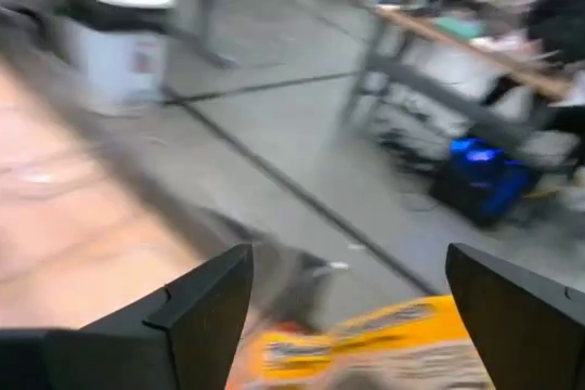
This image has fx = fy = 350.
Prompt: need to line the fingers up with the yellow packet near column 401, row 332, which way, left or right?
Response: right

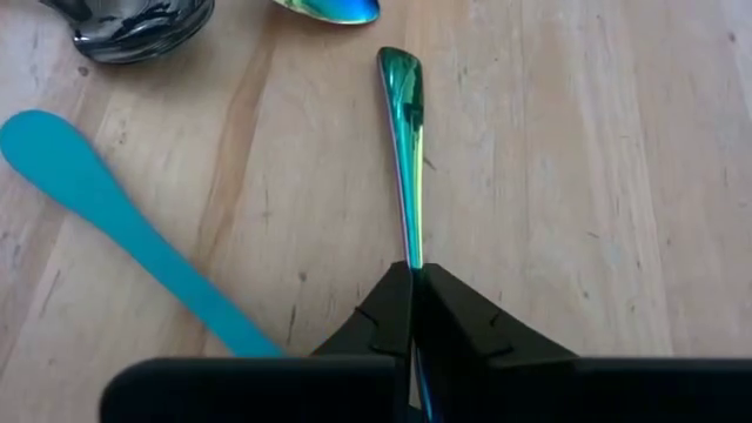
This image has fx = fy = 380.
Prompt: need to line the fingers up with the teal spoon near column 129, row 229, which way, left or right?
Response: left

